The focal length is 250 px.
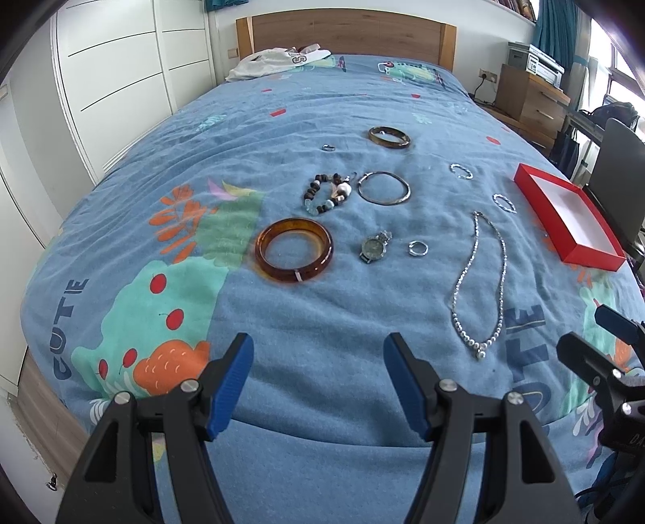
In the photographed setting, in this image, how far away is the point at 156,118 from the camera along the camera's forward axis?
964mm

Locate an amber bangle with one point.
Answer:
(294, 254)

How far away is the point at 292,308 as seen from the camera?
0.656 feet

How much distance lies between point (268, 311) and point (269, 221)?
10.8 centimetres

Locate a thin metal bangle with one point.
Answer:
(384, 188)

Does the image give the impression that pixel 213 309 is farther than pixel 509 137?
No

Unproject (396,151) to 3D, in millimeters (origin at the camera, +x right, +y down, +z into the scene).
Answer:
(124, -192, 351)

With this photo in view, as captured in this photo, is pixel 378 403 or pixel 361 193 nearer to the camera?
pixel 378 403

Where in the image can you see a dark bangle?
(389,137)

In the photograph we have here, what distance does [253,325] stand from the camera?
0.627 feet

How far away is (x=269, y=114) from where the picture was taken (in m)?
0.476

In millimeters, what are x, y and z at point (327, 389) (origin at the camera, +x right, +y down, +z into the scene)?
(6, 83, 161)

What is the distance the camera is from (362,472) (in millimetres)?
126

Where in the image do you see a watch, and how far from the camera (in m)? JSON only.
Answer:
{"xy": [375, 247], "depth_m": 0.238}

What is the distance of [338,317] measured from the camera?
193 millimetres

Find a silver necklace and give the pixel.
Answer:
[480,282]

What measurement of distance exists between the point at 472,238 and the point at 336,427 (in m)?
0.234

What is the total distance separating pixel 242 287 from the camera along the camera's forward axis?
21.4cm

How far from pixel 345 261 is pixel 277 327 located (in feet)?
0.288

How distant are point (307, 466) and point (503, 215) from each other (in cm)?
34.8

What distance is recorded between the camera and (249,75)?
100.2cm

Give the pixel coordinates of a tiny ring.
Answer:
[329,148]

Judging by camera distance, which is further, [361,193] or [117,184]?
[117,184]
